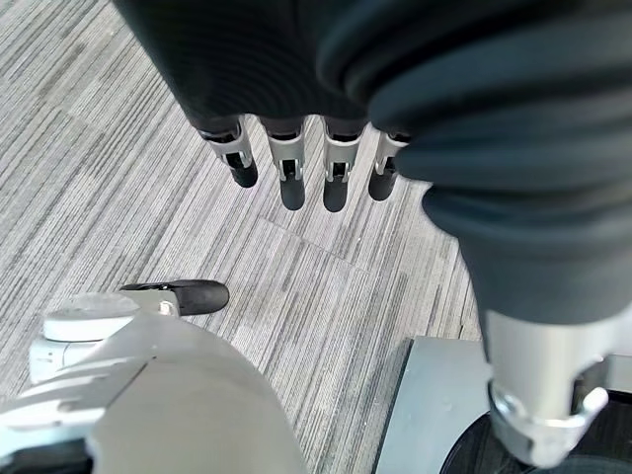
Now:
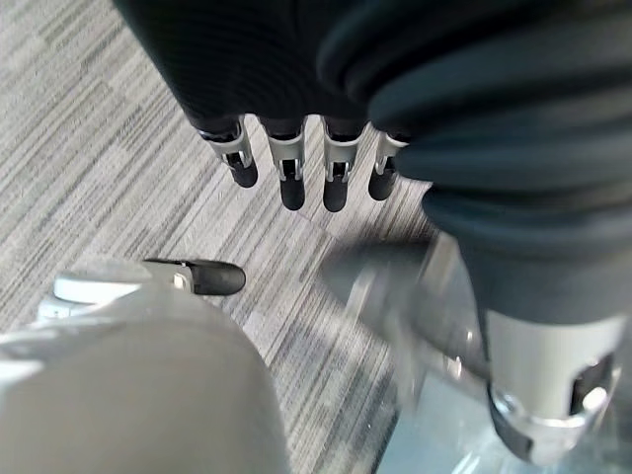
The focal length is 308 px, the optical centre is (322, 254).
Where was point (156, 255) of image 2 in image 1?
[135, 280]
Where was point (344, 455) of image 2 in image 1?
[343, 455]
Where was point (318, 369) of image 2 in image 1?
[310, 375]
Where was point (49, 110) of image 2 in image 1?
[10, 144]
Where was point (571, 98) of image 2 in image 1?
on the gripper
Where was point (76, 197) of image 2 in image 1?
[46, 229]
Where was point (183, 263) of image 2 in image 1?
[164, 286]
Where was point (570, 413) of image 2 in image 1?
on the gripper
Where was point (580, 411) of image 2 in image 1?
on the gripper
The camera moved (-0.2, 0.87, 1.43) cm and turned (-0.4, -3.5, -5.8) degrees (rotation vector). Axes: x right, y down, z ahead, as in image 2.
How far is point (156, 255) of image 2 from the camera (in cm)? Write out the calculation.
Same point in image 1: (135, 280)
Lens distortion: small
Corrected for the turn = (135, 280) rotated by (0.4, 3.5, 5.8) degrees = (158, 260)
Parallax in y = 260 - 255 = 5 px, too small to triangulate
Estimated depth ~ 53.1 cm
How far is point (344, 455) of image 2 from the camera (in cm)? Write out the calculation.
Same point in image 1: (343, 455)
Lens distortion: small
Corrected for the turn = (343, 455) rotated by (0.4, 3.5, 5.8) degrees = (341, 455)
Parallax in x = 341 - 344 = -3 px, too small to triangulate
Estimated depth ~ 59.3 cm
